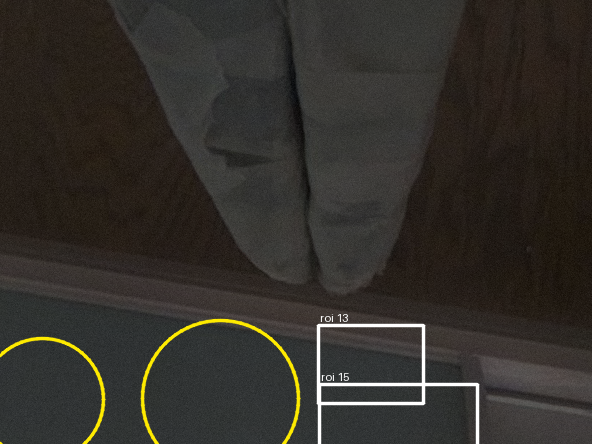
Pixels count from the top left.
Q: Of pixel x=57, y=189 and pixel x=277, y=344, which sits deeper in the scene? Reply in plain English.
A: Pixel x=57, y=189, it's more distant.
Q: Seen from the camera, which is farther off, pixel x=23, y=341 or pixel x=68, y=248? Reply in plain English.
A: Pixel x=68, y=248 lies farther out.
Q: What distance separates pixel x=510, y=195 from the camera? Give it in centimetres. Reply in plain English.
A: Roughly 63.8 cm from the viewpoint.
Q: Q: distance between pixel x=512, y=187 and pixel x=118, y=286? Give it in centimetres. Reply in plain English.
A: It comes to 27.2 cm.
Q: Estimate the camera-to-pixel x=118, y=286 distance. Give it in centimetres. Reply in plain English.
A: 61.2 cm or so.
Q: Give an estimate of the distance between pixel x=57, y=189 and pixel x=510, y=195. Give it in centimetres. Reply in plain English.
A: Straight line: 32.4 cm.
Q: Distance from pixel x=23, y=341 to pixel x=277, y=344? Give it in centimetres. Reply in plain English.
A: roughly 13.9 cm
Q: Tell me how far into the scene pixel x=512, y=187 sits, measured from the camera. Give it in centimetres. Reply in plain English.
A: The camera is 63.7 cm from pixel x=512, y=187.
